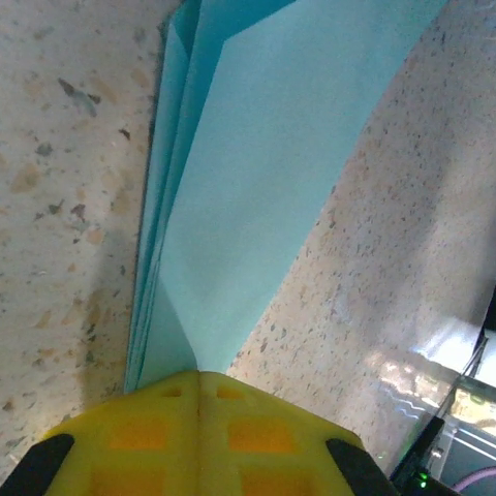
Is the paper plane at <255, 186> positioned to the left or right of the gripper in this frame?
right
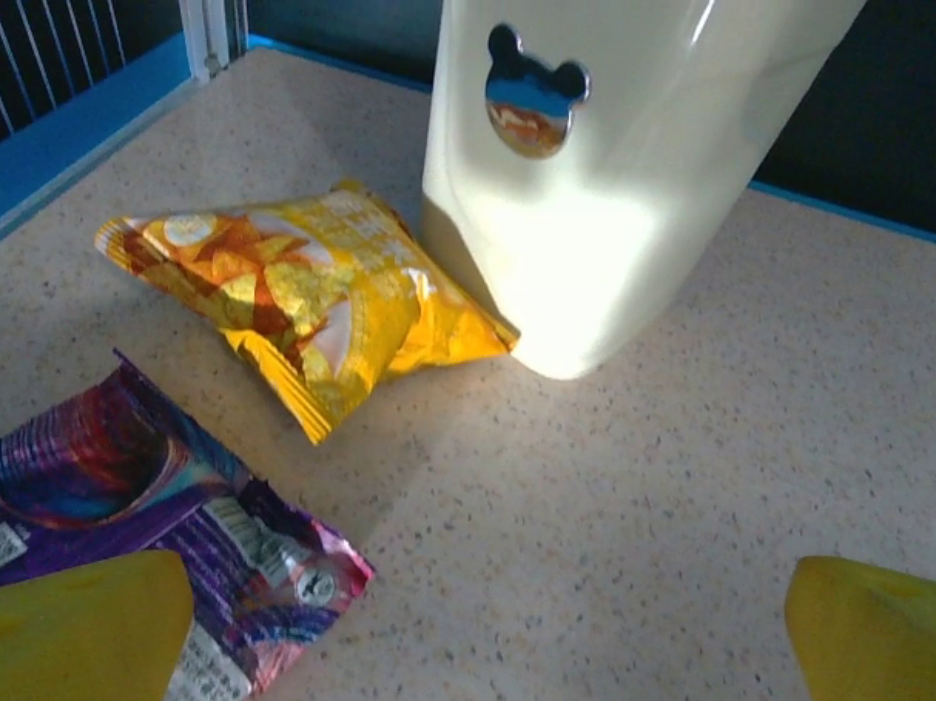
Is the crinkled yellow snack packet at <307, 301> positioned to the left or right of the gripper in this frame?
left
